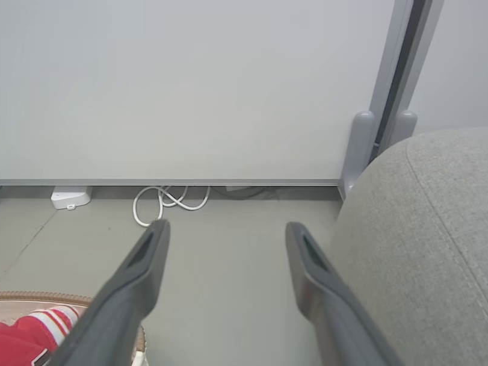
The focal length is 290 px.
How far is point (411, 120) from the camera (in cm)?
56.5
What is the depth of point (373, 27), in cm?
47.3
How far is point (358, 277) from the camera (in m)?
0.285
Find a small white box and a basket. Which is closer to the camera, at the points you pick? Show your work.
Small white box: at (70, 197), depth ≈ 77.4 cm
Basket: at (0, 306), depth ≈ 40.4 cm
Compare the depths: 40.4 < 77.4
Closer to the camera: basket
